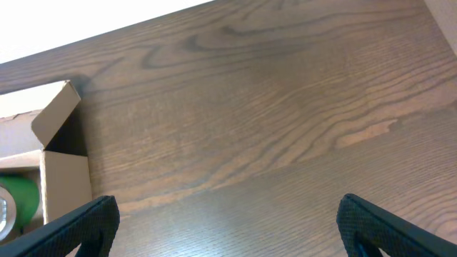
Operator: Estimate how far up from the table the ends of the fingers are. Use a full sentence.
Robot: The fingertips are 30.0 cm off the table.
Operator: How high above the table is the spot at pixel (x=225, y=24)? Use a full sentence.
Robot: The spot at pixel (x=225, y=24) is 0.0 cm above the table.
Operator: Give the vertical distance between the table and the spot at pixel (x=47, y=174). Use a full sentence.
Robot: Relative to the table, the height of the spot at pixel (x=47, y=174) is 9.7 cm.
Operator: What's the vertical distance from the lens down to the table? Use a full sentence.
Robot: The lens's height over the table is 40.0 cm.
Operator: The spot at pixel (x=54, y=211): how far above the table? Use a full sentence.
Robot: Measured up from the table, the spot at pixel (x=54, y=211) is at 8.4 cm.
